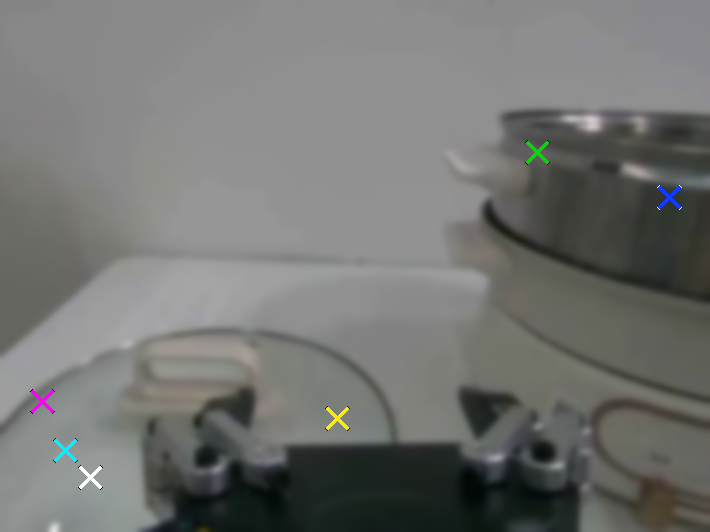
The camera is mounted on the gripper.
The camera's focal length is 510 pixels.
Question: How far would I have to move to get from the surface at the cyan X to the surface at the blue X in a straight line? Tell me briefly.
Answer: Close to 15.6 in.

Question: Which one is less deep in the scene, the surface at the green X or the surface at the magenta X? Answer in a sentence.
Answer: The surface at the green X is in front.

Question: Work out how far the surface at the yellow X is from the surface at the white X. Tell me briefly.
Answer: About 6.9 in apart.

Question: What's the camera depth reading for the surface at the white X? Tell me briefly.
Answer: 12.5 in.

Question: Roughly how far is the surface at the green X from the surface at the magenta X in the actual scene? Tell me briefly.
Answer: Close to 15.8 in.

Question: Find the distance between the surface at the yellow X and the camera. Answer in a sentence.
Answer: The depth is 15.2 in.

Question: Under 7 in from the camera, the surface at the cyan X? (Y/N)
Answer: N

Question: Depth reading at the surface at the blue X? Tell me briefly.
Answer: Looks like 10.2 in.

